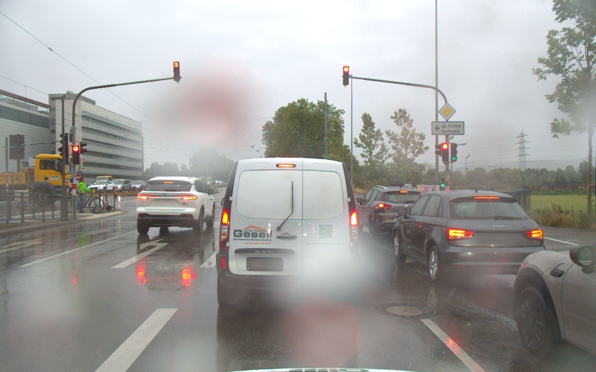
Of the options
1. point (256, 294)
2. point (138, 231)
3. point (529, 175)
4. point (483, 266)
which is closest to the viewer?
point (256, 294)

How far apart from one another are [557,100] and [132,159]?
14.7 metres

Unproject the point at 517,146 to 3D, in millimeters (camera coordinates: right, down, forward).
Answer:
(9609, -1543, 22400)

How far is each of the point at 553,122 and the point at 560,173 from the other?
450 cm

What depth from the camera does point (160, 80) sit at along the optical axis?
2282 centimetres

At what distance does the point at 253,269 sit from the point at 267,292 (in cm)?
29

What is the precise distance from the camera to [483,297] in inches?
282

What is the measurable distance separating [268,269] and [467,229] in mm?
3314

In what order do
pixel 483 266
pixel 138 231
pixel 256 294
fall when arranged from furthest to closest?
pixel 138 231 > pixel 483 266 > pixel 256 294

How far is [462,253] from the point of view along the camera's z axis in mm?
7248

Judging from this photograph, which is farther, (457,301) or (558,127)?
(558,127)

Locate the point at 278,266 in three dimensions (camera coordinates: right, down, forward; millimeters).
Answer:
(-276, 904, 5700)

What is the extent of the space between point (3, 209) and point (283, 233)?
12.5m

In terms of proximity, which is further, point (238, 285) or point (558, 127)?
point (558, 127)

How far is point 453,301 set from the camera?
23.5 feet

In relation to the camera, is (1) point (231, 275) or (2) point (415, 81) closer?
(1) point (231, 275)

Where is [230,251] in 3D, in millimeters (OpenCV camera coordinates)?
(-829, 753, 5742)

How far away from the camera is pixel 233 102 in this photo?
5.71 m

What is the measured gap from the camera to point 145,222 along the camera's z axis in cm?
1404

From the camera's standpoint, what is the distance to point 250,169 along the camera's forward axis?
5.82 metres

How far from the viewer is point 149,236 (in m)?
14.0

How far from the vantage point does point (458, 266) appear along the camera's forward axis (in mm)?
7225

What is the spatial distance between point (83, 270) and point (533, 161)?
20.6 meters
